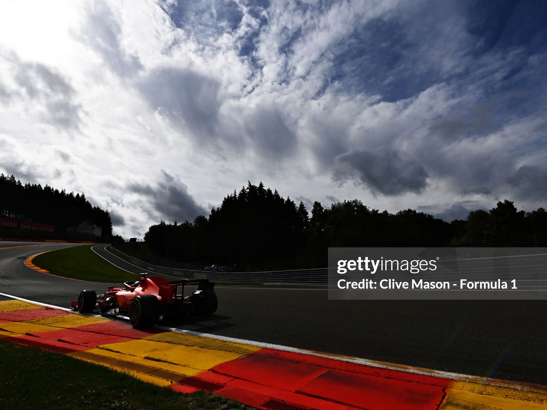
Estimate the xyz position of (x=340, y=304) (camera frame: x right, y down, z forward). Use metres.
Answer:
(2.00, 3.04, 10.15)

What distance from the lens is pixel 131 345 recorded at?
18.6 feet

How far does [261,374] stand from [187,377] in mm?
901

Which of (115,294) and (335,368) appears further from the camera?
(115,294)

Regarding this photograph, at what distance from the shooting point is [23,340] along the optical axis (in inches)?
222

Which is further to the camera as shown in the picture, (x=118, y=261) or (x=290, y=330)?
(x=118, y=261)

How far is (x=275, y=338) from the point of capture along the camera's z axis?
19.7 ft

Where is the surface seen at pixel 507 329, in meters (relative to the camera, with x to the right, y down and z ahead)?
(4.11, 2.21, 6.07)

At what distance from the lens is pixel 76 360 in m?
4.33

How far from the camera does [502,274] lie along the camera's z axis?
13963mm

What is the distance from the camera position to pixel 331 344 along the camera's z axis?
5561mm

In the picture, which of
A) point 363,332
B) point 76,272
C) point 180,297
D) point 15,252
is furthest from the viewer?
point 15,252

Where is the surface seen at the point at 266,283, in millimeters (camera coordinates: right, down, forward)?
(-648, 6389, 26673)

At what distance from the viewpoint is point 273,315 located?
8455 millimetres

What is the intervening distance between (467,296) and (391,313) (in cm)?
475

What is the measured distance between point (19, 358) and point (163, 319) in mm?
3799

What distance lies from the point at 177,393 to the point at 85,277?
85.9 feet

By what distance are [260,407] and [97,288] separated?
1698 cm

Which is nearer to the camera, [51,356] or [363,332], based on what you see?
[51,356]

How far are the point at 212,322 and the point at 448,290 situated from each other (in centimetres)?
1083

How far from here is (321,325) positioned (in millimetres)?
7094

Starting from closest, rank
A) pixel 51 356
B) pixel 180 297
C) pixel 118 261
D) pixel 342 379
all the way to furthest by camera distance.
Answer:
pixel 342 379 → pixel 51 356 → pixel 180 297 → pixel 118 261

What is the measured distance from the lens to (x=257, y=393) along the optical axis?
347 centimetres
